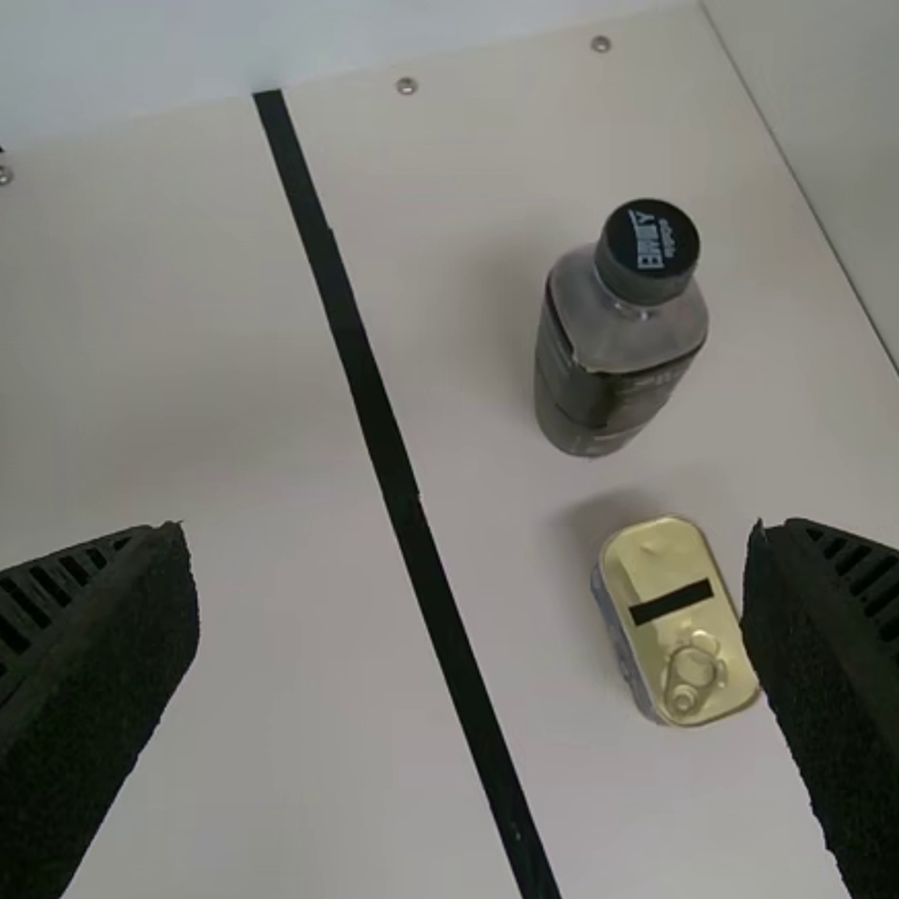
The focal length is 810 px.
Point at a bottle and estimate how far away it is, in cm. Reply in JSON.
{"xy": [609, 363], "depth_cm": 34.9}
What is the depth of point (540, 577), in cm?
43.9
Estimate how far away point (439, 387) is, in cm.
46.8
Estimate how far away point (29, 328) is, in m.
0.458
